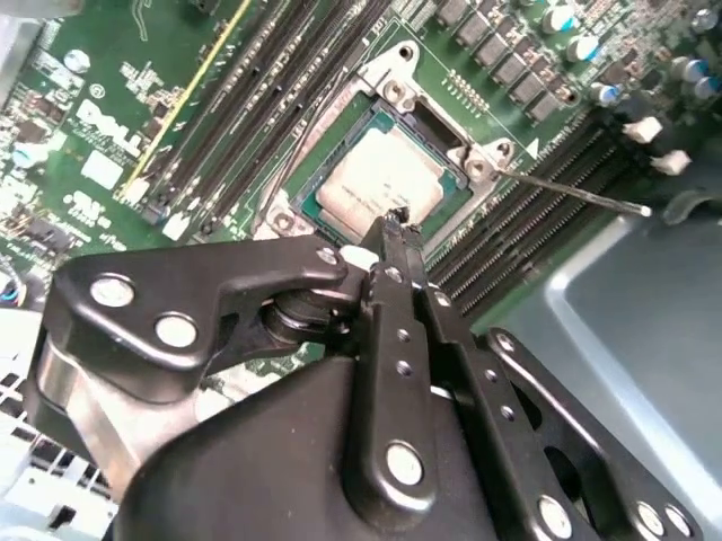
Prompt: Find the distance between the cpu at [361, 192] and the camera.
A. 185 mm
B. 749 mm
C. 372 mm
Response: A

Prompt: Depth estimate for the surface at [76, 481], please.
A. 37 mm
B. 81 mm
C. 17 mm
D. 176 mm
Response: D

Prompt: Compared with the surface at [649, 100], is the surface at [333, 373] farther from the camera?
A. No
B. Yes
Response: A

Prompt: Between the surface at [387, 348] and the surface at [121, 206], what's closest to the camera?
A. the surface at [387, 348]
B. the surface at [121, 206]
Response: A

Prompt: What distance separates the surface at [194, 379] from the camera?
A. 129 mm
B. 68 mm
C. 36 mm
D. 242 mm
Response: B

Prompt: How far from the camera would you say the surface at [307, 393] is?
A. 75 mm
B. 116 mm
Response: A

